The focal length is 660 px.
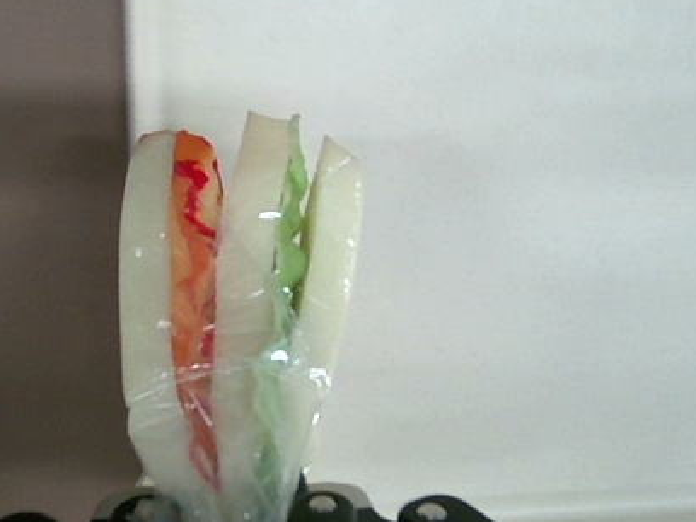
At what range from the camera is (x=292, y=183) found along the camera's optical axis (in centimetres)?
12.9

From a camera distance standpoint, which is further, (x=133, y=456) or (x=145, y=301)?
(x=133, y=456)

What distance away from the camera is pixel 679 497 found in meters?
0.331

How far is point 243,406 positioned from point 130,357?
0.023 meters

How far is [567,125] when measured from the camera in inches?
10.40

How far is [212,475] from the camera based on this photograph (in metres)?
0.112

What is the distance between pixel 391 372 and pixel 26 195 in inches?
6.30

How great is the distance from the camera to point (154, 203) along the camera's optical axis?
12.6 cm

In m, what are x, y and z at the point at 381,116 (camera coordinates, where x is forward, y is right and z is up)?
(0.250, 0.012, 0.055)

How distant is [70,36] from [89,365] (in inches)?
4.93

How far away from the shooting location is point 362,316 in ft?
0.895

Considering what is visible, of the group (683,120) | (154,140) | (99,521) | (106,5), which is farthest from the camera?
(683,120)

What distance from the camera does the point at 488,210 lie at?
269mm

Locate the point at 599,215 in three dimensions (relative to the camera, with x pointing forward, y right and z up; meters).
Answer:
(0.278, 0.105, 0.019)

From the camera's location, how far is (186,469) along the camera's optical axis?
11.2 centimetres

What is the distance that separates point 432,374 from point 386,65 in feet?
0.427

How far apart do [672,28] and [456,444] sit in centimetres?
19.5

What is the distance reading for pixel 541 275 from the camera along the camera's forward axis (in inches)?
11.10

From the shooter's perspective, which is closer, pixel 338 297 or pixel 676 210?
pixel 338 297

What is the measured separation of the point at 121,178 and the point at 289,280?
5.39 inches

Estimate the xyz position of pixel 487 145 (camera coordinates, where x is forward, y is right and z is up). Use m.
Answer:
(0.261, 0.055, 0.046)

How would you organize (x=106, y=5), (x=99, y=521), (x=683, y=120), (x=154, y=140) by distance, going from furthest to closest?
(x=683, y=120) → (x=106, y=5) → (x=154, y=140) → (x=99, y=521)
